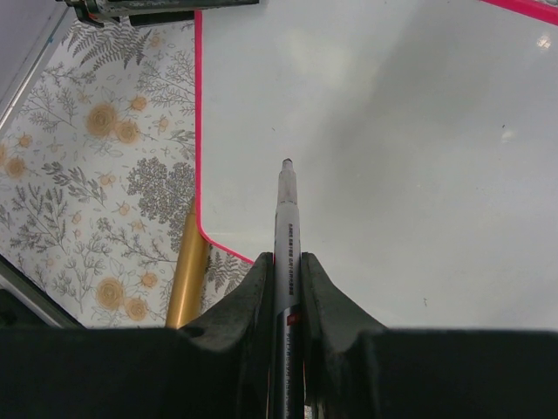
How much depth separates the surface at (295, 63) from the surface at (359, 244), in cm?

8.4 cm

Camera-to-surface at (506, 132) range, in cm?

20.9 cm

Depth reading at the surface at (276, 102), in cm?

25.8 cm

